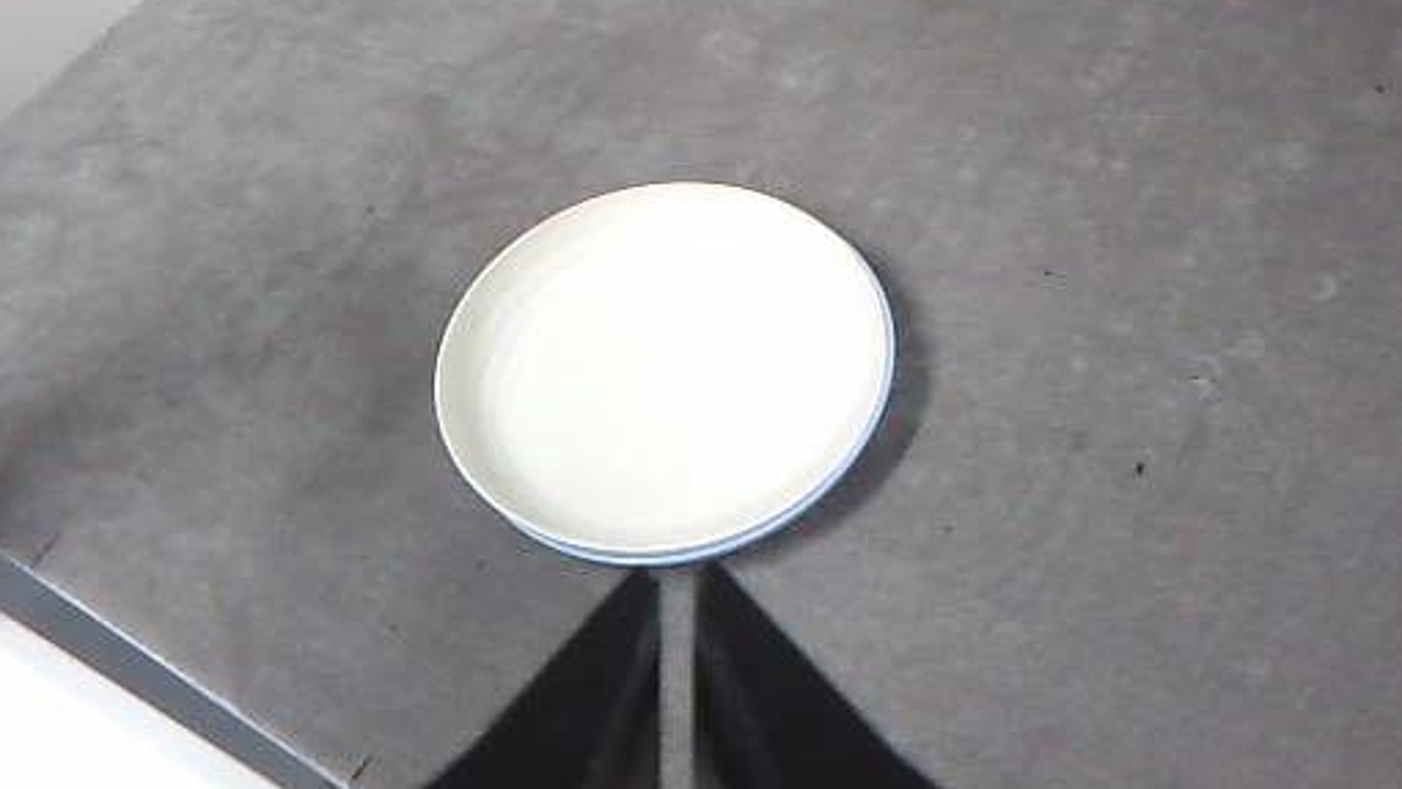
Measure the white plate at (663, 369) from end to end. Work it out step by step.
Physical size ≈ 21.0 cm
Endpoints: (435, 373), (892, 373)
Size in the image = 892 - 435 = 457 px
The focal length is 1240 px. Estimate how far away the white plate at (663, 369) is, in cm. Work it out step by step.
Depth = focal length * physical size / size in the image = 1240 * 21.0 / 457 = 57.0 cm
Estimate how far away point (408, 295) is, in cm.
65.1
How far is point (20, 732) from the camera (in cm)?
54.1
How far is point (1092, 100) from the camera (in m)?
0.613
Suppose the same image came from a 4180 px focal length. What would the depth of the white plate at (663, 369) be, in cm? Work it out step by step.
Depth = focal length * physical size / size in the image = 4180 * 21.0 / 457 = 192.1 cm
